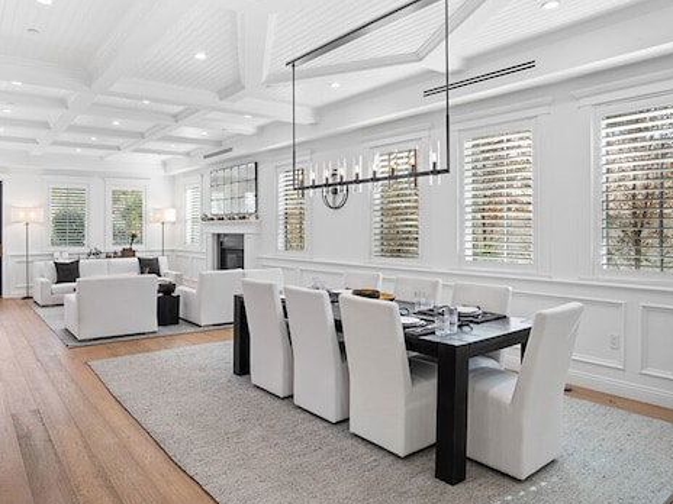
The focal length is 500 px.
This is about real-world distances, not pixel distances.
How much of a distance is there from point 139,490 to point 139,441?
61cm

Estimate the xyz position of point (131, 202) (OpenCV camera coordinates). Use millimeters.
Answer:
(-4558, -1112, 10643)

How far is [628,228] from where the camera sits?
4135mm

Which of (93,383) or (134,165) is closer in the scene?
(93,383)

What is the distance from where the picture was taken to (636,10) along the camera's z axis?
12.3 feet

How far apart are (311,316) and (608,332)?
8.38 feet

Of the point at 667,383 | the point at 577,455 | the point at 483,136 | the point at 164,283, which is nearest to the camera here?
the point at 577,455

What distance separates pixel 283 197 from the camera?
302 inches

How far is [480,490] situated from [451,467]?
17cm

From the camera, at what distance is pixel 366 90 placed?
570 centimetres

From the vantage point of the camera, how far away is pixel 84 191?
1003 centimetres

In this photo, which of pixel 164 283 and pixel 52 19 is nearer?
pixel 52 19

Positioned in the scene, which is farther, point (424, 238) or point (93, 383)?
point (424, 238)

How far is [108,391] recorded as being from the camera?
3941 mm

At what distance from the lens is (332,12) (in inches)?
142

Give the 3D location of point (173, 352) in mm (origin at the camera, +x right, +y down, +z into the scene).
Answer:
(-1724, 1060, 5138)

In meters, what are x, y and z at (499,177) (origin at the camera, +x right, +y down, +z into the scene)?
(1.54, -0.72, 4.91)

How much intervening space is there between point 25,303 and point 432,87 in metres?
7.71

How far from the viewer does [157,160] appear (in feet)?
35.0

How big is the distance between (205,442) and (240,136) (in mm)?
5945

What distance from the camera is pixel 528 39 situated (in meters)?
4.32

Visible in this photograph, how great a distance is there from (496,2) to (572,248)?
215 centimetres

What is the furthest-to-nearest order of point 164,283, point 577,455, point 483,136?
point 164,283
point 483,136
point 577,455
